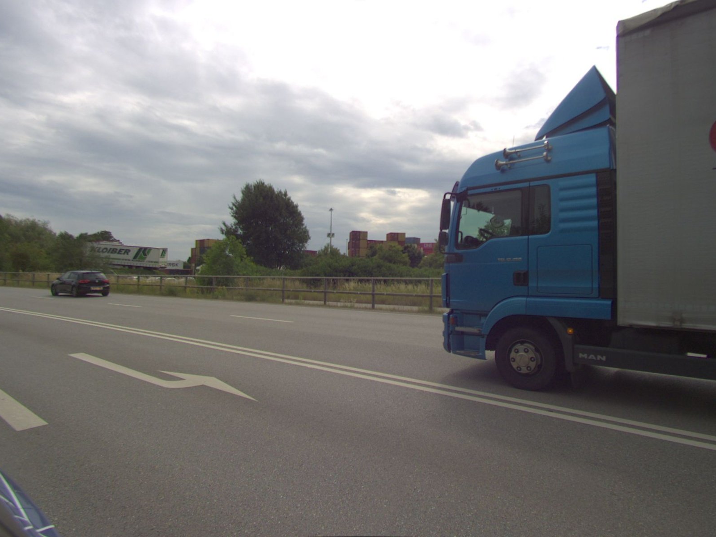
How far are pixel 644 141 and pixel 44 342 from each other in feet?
36.0

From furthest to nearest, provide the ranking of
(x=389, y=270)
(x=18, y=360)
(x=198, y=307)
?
1. (x=389, y=270)
2. (x=198, y=307)
3. (x=18, y=360)

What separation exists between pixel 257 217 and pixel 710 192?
2061 inches

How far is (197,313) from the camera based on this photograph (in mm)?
15931

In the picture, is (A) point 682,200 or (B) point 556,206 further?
(B) point 556,206

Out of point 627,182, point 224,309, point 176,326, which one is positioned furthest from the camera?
point 224,309

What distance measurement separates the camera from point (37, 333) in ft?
35.3

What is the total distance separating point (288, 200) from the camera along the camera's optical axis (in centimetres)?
5710

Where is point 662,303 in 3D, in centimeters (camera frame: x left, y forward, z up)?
(-301, 439, -33)

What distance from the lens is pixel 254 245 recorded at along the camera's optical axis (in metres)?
53.0

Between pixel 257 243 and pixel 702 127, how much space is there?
50.7m

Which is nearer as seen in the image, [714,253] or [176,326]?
[714,253]

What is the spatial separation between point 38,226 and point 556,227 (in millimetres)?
95283

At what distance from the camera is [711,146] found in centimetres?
423

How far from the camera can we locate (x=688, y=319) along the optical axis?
4.24 metres

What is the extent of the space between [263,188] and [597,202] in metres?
54.7

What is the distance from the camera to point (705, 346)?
420 cm

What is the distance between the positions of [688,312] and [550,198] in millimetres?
1685

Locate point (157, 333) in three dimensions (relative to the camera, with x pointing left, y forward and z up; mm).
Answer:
(4742, 10594, -1480)

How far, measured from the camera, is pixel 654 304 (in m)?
4.44

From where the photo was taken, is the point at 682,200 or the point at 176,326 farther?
the point at 176,326

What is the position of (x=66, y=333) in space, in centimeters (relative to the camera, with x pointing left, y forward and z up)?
(682, 1054, -148)

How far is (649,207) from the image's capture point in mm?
4590
